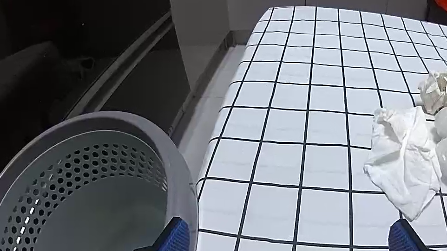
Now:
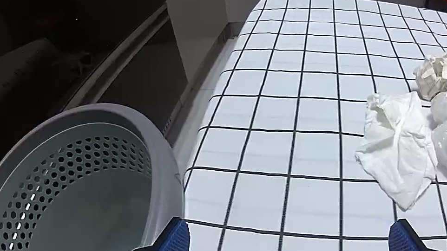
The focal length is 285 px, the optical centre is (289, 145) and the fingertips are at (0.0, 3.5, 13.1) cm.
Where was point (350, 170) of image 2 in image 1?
[358, 182]
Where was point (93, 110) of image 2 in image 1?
[102, 117]
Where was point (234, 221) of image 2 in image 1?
[248, 230]
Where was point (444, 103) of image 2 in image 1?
out of view
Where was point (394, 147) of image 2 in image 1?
[401, 160]
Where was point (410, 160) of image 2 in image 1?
[416, 173]
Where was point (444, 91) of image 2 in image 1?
out of view
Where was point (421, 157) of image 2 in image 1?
[426, 170]
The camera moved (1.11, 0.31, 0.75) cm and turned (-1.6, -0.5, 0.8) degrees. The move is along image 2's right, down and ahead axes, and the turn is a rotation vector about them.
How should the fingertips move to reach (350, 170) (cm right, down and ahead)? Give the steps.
In image 1: (358, 182)
Lens distortion: too large to triangulate
Estimated depth ≈ 21.4 cm
Right of the camera = (x - centre x) * depth / focal length = (350 - 289) * 21.4 / 285 = 4.6 cm
Down from the camera = (y - centre y) * depth / focal length = (170 - 145) * 21.4 / 285 = 1.9 cm
From the fingertips = (right, down, depth) - fingertips = (4.6, 1.9, 21.4) - (0.0, 3.5, 13.1) = (4.6, -1.6, 8.3) cm
Would closing now pinch that exact spot? no
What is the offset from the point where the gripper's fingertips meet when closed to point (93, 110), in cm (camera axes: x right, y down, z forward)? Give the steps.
In image 1: (102, 117)
Lens distortion: too large to triangulate
Estimated depth ≈ 24.1 cm
Right of the camera ≈ -20.2 cm
Down from the camera ≈ -3.6 cm
From the fingertips = (right, down, depth) - fingertips = (-20.2, -3.6, 24.1) - (0.0, 3.5, 13.1) = (-20.2, -7.1, 11.0) cm
Would closing now pinch that exact spot? no
